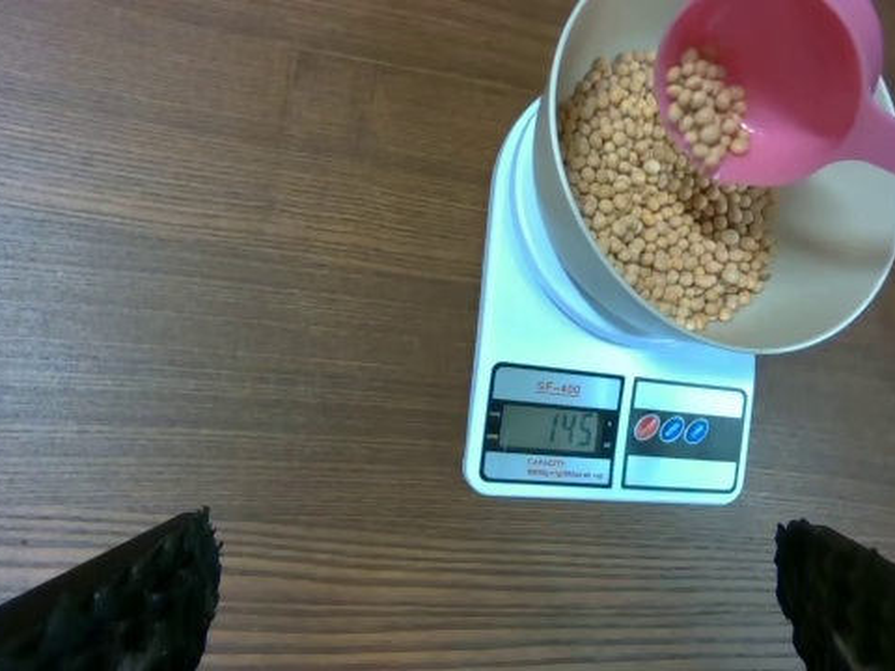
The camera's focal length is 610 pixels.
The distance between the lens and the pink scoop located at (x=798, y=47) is 200 millimeters.
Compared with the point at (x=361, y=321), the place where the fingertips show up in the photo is lower.
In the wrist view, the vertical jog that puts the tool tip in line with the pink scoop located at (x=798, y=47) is 71 millimeters up.
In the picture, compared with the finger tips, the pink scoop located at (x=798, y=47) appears higher.
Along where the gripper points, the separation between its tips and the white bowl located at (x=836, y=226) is 206 millimeters.
